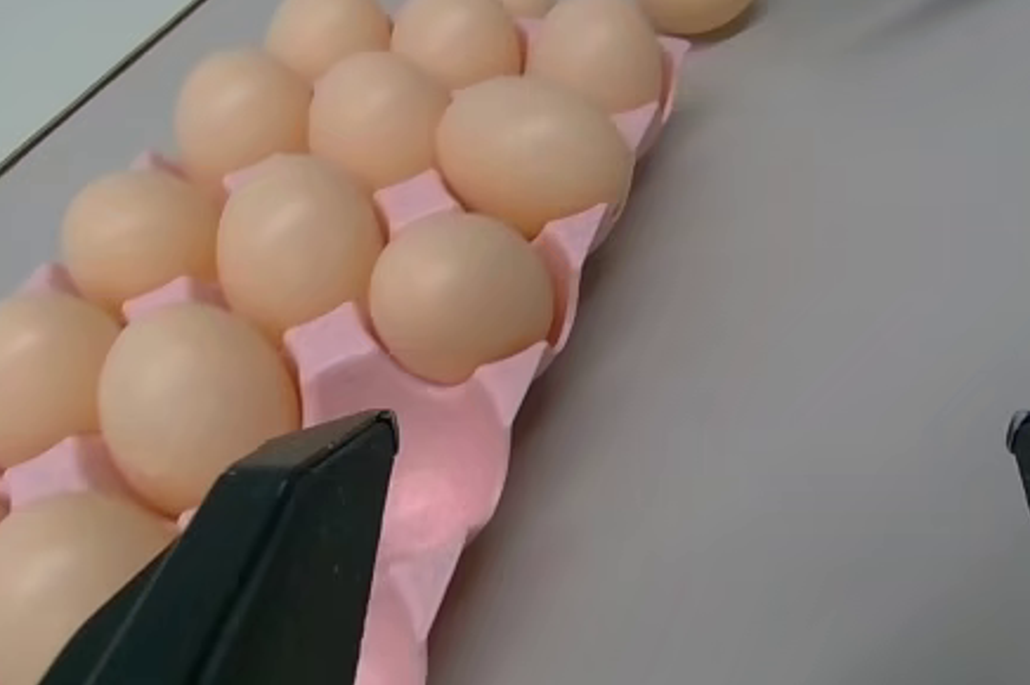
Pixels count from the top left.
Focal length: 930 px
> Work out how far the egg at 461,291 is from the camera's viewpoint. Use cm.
19.1
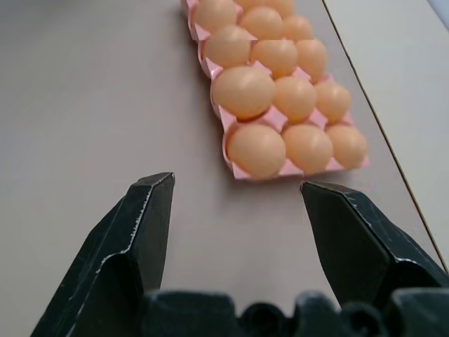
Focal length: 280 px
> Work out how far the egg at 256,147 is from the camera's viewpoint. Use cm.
19.1
